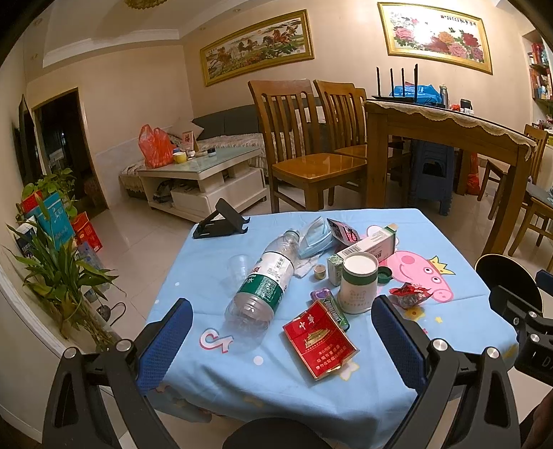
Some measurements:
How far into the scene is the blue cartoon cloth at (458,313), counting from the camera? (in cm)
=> Estimated at 24.0 cm.
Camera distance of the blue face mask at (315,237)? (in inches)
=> Its depth is about 16.3 in.
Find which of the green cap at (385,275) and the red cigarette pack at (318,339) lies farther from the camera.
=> The green cap is farther.
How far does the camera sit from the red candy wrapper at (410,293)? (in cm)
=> It's roughly 26.5 cm from the lens.
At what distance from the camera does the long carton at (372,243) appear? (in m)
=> Somewhere near 0.358 m.
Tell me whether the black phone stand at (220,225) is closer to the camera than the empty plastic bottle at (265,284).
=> Nope
